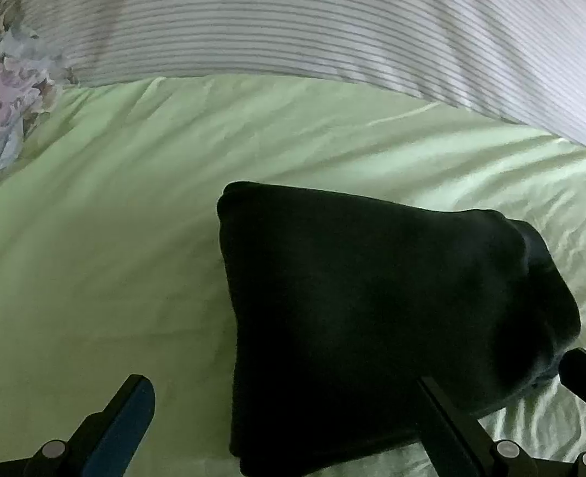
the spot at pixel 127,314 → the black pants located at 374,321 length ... 16 centimetres.
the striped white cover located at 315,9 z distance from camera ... 34 centimetres.
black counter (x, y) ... Not in view.
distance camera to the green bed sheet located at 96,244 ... 24 centimetres.
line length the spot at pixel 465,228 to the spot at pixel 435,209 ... 11 centimetres.
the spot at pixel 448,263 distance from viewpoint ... 19 centimetres.
